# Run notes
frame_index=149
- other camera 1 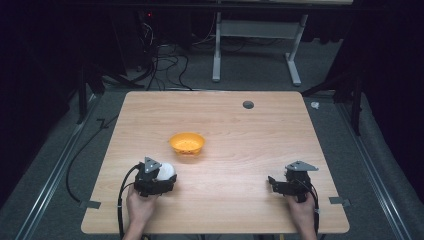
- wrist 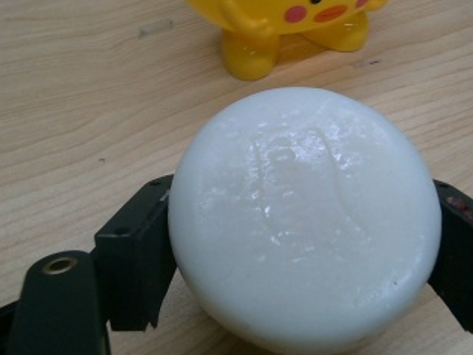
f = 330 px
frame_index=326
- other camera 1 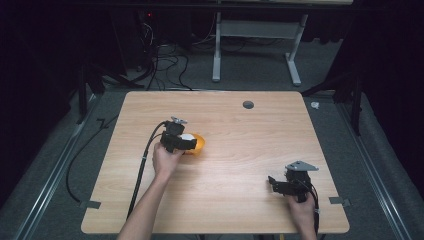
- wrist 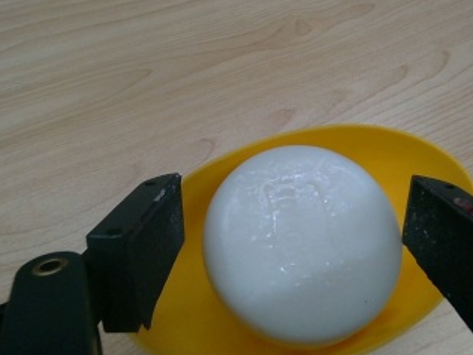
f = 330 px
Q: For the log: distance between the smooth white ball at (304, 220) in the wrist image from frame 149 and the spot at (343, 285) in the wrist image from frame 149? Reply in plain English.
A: Approximately 14 mm.
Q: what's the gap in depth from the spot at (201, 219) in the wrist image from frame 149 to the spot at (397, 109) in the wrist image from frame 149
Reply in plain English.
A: Estimated 99 mm.
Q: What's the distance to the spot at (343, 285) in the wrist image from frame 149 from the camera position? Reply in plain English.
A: Somewhere near 59 mm.
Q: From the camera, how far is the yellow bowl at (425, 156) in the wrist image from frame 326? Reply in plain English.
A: Somewhere near 118 mm.
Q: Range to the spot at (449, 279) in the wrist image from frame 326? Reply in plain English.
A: The depth is 75 mm.
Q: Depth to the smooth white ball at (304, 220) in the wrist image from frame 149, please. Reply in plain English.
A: It's about 62 mm away.
